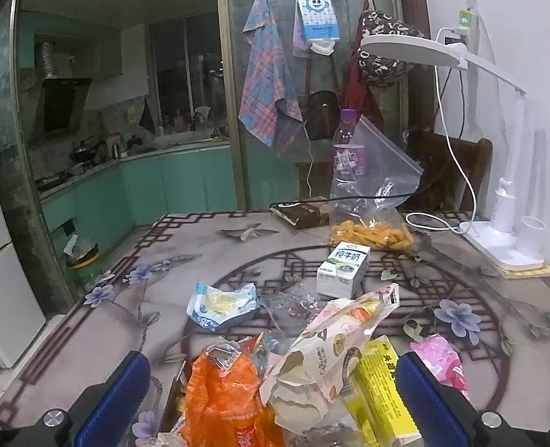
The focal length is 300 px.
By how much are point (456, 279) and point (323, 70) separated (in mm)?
926

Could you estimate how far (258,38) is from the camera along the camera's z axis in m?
0.998

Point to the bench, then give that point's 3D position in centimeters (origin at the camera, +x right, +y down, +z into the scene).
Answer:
(517, 314), at (36.5, 11.7, 32.8)

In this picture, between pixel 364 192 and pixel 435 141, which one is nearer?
pixel 364 192

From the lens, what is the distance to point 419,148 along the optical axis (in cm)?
99.9

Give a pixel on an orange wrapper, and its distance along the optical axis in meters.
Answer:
(223,402), 0.182 meters

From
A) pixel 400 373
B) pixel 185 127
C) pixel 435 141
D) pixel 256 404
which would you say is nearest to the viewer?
pixel 400 373

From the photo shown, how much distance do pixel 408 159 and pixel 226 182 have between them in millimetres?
2234

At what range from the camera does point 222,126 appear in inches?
116.88

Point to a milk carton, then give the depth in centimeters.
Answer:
[343, 269], 40.9 centimeters

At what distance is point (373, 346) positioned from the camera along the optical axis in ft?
0.836

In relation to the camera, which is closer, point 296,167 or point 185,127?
point 296,167

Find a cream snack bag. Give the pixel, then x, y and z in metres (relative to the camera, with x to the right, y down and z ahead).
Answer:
(331,357), at (0.036, 0.083, 0.173)

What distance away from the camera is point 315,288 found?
0.443 meters

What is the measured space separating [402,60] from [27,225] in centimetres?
199.3

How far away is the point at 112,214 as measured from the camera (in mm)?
2490

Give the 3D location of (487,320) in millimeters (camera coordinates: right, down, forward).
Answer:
(300, 122, 330)

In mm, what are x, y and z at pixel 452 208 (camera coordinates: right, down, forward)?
(545, -66, 819)

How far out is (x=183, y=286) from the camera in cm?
46.8

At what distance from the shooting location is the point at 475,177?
0.693 meters

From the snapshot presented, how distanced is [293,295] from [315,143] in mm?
856
